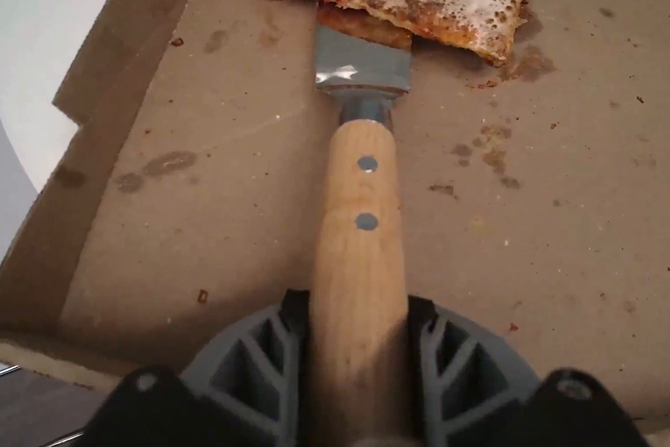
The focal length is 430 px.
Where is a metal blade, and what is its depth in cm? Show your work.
Pixel: (347, 63)
Edge pixels: (314, 57), (410, 62)
Span in pixels = sqrt((410 - 314)^2 + (62 - 57)^2) = 96 px
Real span: about 4.6 cm
Depth = focal length * real span / span in pixels = 430 * 4.6 / 96 = 20.6 cm
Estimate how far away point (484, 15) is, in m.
0.209
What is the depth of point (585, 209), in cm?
19.6
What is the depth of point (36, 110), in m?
0.198
